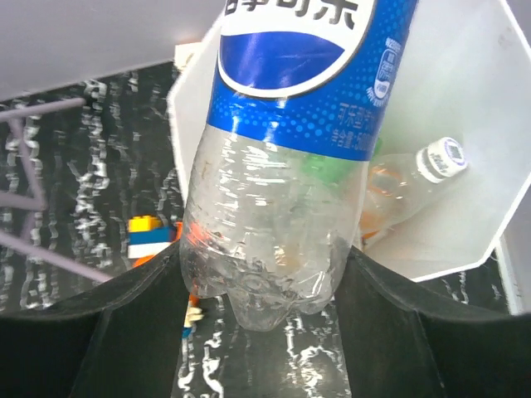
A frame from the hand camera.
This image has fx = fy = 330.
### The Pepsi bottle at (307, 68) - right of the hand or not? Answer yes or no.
yes

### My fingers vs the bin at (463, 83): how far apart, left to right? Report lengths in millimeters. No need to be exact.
145 millimeters right

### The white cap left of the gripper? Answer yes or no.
no

